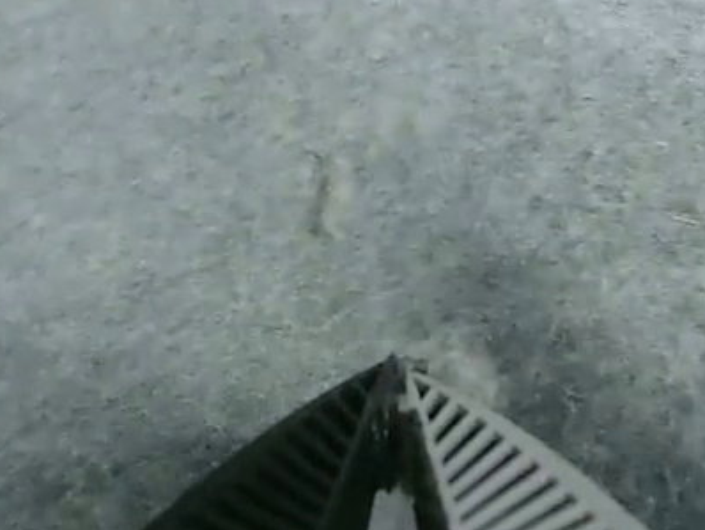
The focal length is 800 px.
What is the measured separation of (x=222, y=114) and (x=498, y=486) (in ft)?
0.825

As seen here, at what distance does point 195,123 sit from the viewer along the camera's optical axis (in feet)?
1.065

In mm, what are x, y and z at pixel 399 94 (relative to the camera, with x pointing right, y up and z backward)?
(19, 67, -315)

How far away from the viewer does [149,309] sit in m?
0.268

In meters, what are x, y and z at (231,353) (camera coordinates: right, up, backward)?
(-0.037, -0.027, -0.251)

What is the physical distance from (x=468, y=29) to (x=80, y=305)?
0.189m

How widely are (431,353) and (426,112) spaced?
0.109m

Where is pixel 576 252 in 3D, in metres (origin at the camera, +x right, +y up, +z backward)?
(0.072, 0.004, -0.251)

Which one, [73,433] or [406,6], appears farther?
[406,6]

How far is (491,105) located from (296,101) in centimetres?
7.8

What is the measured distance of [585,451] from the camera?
0.686 feet

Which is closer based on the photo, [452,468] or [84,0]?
[452,468]

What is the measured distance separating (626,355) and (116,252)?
0.573 feet

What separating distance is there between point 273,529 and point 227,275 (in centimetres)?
18.1

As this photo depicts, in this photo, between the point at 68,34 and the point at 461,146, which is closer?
the point at 461,146

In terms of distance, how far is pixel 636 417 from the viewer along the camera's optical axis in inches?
8.34

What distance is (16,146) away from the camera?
0.334 m

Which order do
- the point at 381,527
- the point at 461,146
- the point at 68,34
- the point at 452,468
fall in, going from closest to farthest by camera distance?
the point at 452,468, the point at 381,527, the point at 461,146, the point at 68,34

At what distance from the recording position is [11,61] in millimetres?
373

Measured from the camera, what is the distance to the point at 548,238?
0.256m

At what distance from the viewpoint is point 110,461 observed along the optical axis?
0.772 feet

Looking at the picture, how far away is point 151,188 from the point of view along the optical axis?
305 mm

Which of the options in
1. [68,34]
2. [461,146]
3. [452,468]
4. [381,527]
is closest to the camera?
[452,468]
